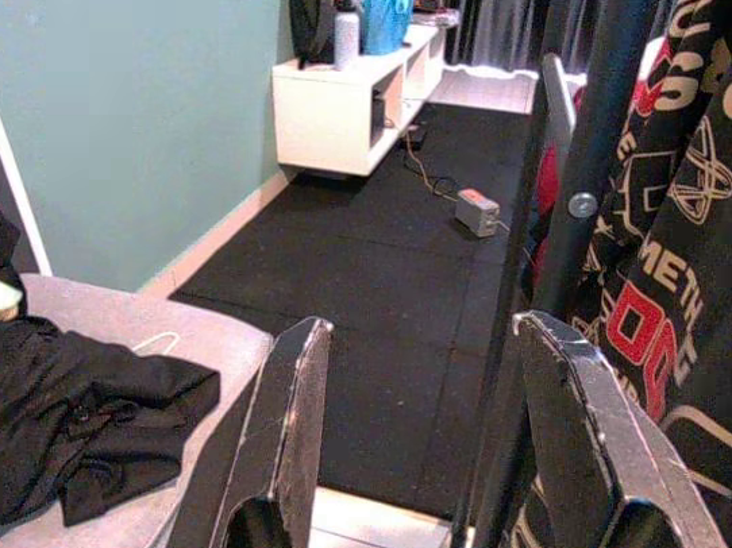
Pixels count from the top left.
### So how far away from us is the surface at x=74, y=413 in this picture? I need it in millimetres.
618 millimetres.

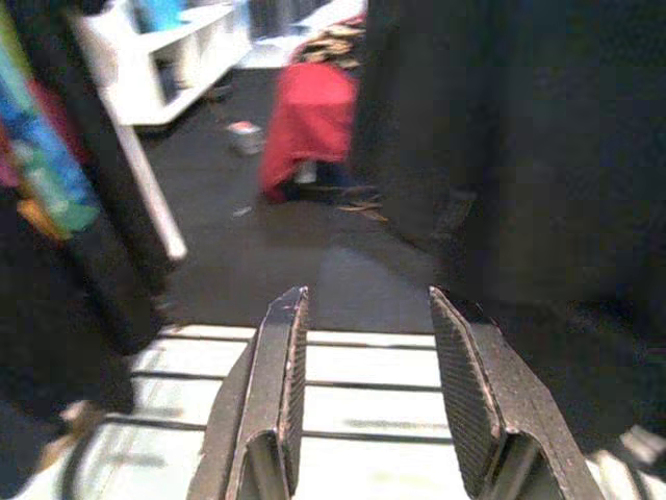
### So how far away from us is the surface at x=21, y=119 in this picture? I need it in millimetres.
395 millimetres.

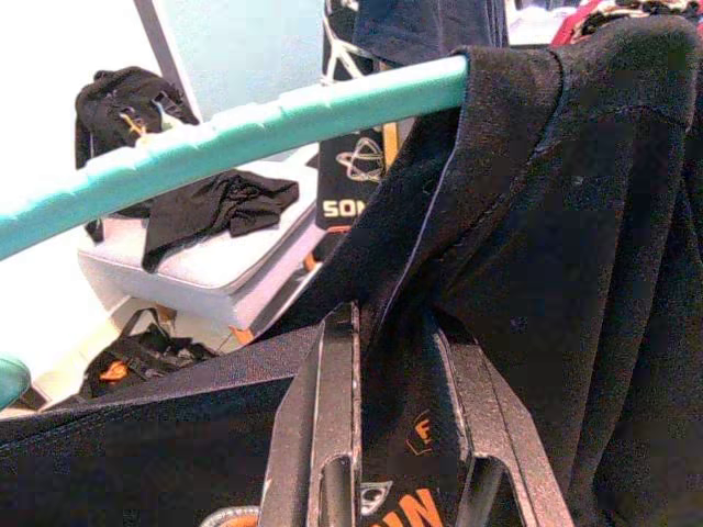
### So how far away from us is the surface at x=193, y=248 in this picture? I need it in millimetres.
993 millimetres.

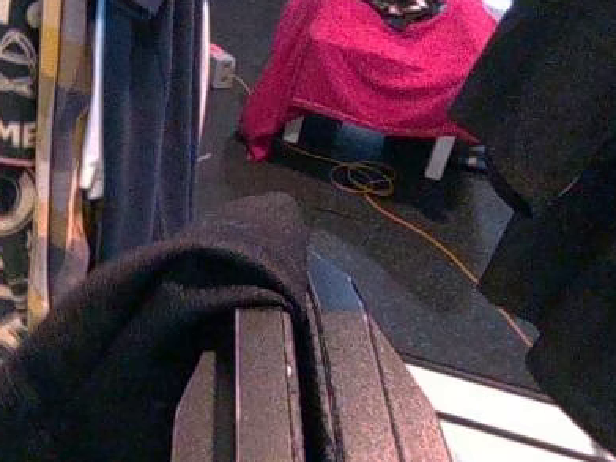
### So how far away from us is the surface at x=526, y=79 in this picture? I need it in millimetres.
638 millimetres.

